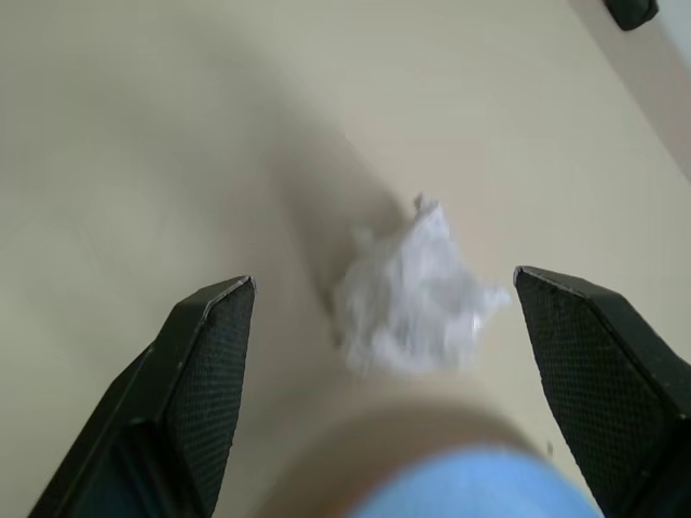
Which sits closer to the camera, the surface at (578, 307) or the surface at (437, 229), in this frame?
the surface at (578, 307)
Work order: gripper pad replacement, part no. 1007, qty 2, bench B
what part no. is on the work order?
part no. 1007
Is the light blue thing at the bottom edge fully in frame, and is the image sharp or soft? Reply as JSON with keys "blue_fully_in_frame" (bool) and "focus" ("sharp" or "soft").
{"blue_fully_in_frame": false, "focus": "soft"}
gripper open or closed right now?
open
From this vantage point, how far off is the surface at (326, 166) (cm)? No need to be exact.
approximately 19 centimetres
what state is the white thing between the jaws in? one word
crumpled
